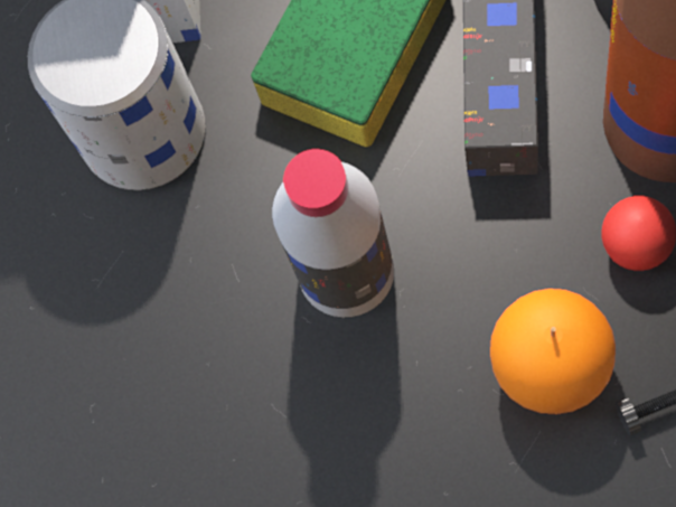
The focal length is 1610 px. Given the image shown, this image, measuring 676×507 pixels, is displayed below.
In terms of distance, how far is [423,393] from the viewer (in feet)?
2.84

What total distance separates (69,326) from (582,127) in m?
0.31

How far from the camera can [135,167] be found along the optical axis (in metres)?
0.89

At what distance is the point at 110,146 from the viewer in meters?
0.86

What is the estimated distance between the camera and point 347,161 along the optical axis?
0.92 m

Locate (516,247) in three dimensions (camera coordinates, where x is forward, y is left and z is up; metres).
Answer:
(0.887, -0.099, 0.003)

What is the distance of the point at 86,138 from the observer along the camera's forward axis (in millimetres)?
856

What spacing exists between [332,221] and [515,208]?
15.4 centimetres

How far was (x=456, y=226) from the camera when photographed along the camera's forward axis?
0.90m

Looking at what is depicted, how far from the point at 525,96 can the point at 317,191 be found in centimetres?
16.5

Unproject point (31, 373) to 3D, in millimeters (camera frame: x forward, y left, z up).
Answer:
(895, 170, -66)

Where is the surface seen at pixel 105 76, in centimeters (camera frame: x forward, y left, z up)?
(82.8, 11.9, 9.1)

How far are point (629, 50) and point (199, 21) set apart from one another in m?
0.29

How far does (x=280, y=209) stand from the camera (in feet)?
2.61

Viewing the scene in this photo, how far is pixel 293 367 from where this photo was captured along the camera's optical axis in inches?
34.60

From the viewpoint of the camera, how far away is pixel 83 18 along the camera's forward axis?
2.757ft
